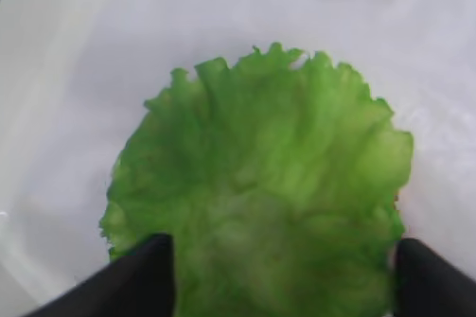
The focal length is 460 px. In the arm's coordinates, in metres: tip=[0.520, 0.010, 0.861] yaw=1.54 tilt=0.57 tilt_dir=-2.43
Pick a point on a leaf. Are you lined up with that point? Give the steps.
Leaf: at (260, 200)
Spot straight below the gripper: (317, 248)
Error right in the image ≈ -0.019 m
Error up in the image ≈ 0.014 m
Image right, in the arm's axes = (cos(yaw), sin(yaw)) = (cos(1.54), sin(1.54)) = (0.031, 1.000)
Image up, in the arm's axes = (-sin(yaw), cos(yaw)) = (-1.000, 0.031)
Move = error right × image right + error up × image up = -0.019 × (0.031, 1.000) + 0.014 × (-1.000, 0.031) = (-0.015, -0.019) m
New position = tip + move = (0.520, 0.010) + (-0.015, -0.019) = (0.505, -0.009) m
Length of the move = √((-0.015)² + (-0.019)²) = 0.024 m
Lined up (within 0.02 m)? 0.024 ≥ 0.02, so no
